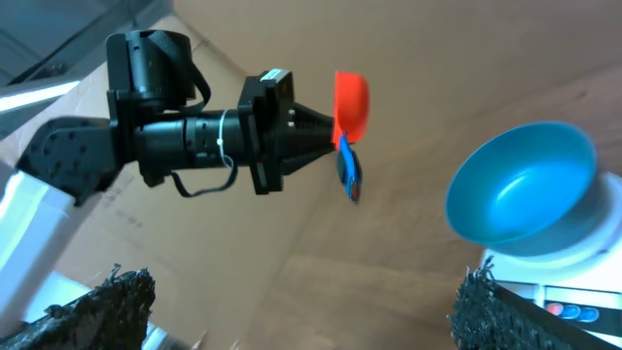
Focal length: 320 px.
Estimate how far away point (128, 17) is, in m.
3.105
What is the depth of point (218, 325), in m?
0.925
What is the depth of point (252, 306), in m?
0.971
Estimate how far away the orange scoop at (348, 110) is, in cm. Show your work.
Actual size ~ 2.5 cm
Edges: (333, 110), (367, 111)
Size in the image = sqrt((367 - 333)**2 + (111 - 110)**2) = 34 px
Distance = focal length * actual size / size in the image = 320 * 2.5 / 34 = 23.5 cm
